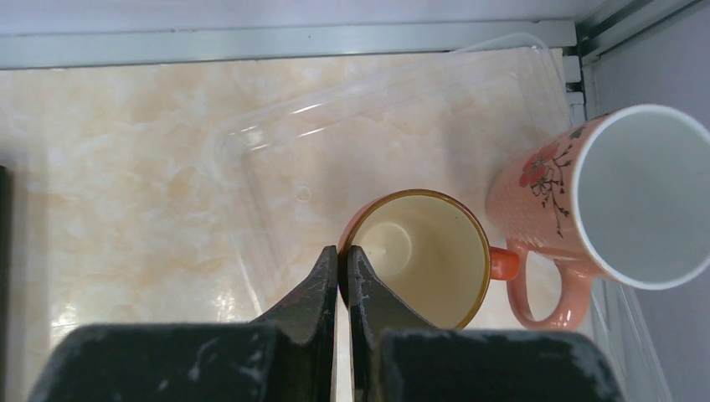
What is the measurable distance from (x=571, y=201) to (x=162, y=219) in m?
0.230

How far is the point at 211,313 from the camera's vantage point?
233mm

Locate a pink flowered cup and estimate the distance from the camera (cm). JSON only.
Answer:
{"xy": [619, 193], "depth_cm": 20.2}

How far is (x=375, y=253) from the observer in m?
0.177

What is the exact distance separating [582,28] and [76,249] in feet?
1.336

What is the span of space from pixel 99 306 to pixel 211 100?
0.149 m

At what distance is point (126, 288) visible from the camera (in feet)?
0.744

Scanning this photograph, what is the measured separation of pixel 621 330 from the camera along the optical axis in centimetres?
26.0

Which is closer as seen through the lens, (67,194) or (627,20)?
(67,194)

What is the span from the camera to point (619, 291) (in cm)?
26.1

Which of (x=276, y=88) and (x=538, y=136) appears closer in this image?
(x=276, y=88)

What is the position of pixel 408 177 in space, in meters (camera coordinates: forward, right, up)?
(0.253, 0.037, 0.018)

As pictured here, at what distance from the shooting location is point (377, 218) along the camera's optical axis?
16.9 centimetres

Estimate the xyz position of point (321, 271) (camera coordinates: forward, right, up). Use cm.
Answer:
(11.1, -1.0, -2.1)

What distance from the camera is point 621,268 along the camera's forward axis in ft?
0.590

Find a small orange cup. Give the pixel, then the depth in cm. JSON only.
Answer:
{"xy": [419, 260], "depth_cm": 17.7}

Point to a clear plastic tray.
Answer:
[335, 142]

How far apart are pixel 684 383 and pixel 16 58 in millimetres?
506

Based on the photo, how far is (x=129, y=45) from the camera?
0.234 m

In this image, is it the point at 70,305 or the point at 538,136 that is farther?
the point at 538,136
